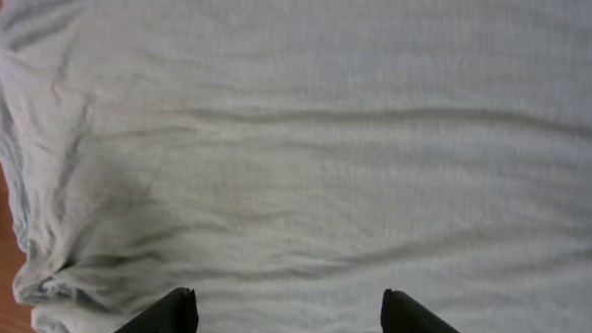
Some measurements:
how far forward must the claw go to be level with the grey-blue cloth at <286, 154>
18.2 cm.

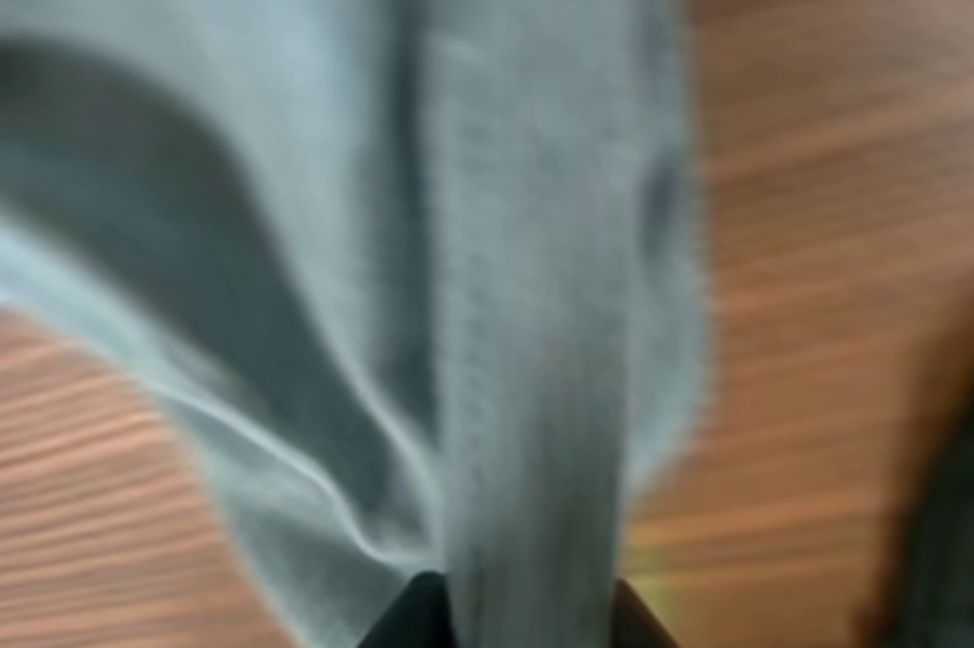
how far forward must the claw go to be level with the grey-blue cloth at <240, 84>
4.8 cm.

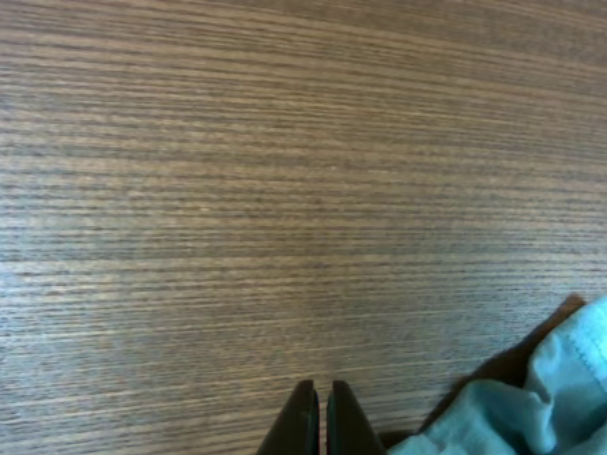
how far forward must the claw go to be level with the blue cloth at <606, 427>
2.2 cm.

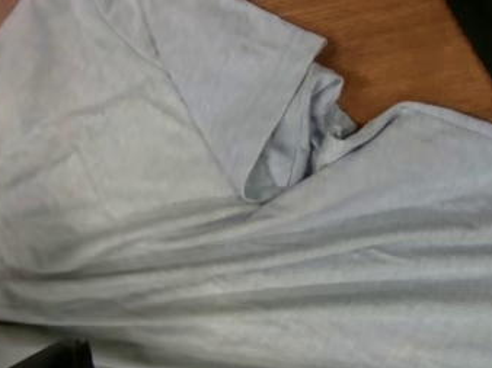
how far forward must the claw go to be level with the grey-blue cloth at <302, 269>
18.7 cm.

